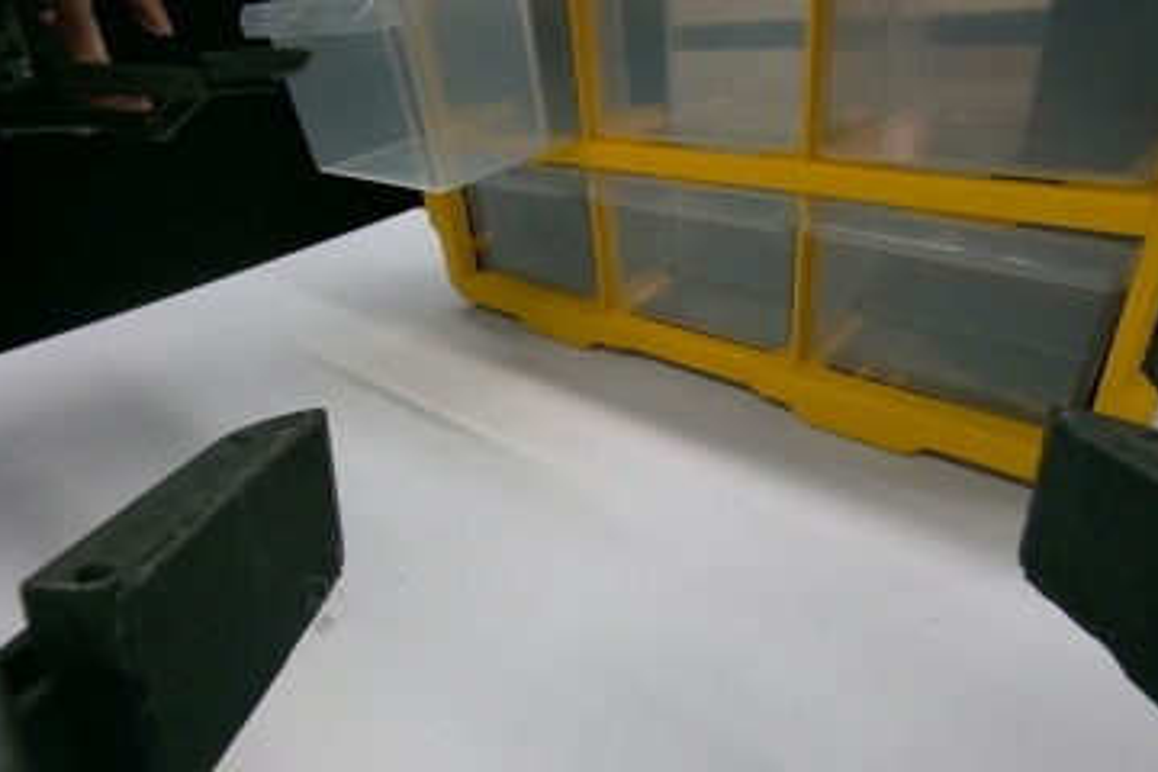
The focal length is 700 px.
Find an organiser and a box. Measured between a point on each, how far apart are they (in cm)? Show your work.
Organiser: pixel (529, 201), depth ~ 41.3 cm
Box: pixel (435, 85), depth ~ 29.4 cm
Difference in the image plane ~ 3.1 cm
Depth difference = 41.3 - 29.4 = 11.9 cm
Straight-line distance = sqrt(difference in the image plane**2 + depth difference**2) = sqrt(3.1**2 + 11.9**2) = 12.3 cm
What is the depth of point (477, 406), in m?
0.37
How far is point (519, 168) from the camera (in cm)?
39.1
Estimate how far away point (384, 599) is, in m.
0.26
